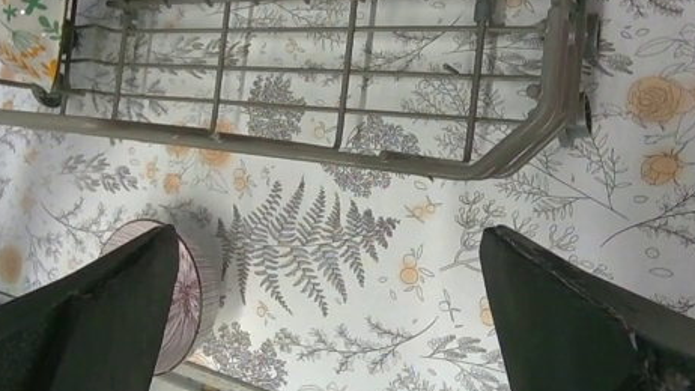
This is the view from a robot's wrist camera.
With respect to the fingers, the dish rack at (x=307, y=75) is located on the left.
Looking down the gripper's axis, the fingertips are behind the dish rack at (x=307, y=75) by 24 centimetres.
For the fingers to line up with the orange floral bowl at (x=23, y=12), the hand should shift 23 centimetres left.
